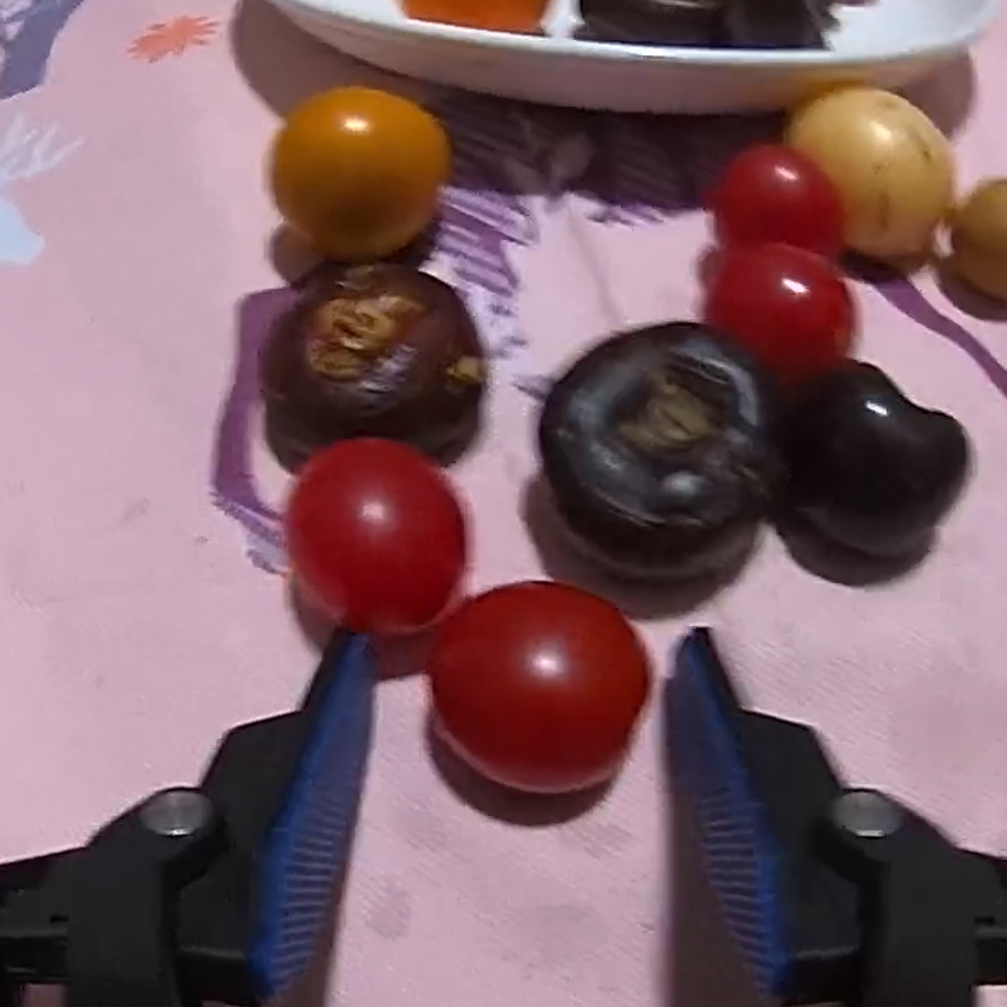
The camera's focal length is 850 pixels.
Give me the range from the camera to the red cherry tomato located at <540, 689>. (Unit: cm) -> 10 cm
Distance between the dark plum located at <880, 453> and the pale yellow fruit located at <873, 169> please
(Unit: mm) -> 76 mm
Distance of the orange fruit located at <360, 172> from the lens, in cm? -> 16 cm
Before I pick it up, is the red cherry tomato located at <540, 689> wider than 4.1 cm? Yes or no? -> No
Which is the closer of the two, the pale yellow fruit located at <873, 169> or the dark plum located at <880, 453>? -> The dark plum
